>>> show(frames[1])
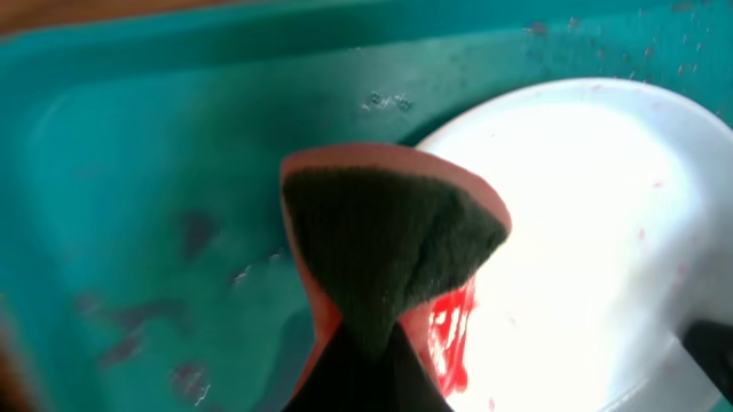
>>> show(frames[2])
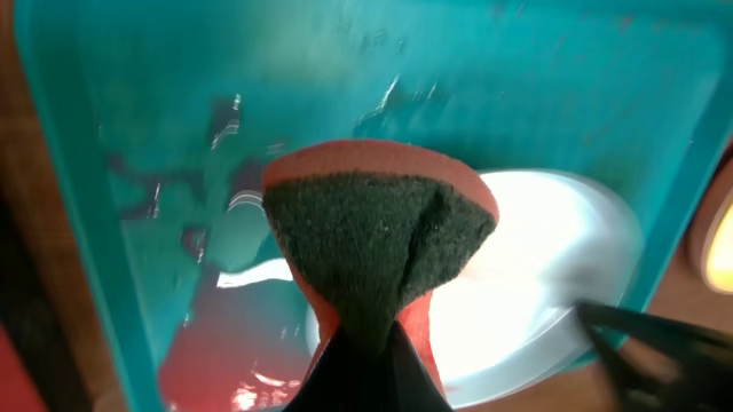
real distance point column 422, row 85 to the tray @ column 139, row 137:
5.6 in
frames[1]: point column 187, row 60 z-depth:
5.1 in
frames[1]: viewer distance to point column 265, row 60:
5.2 in
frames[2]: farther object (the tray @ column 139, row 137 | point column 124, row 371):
Point column 124, row 371
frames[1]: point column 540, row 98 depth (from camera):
5.5 in
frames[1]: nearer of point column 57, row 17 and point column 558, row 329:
Point column 57, row 17
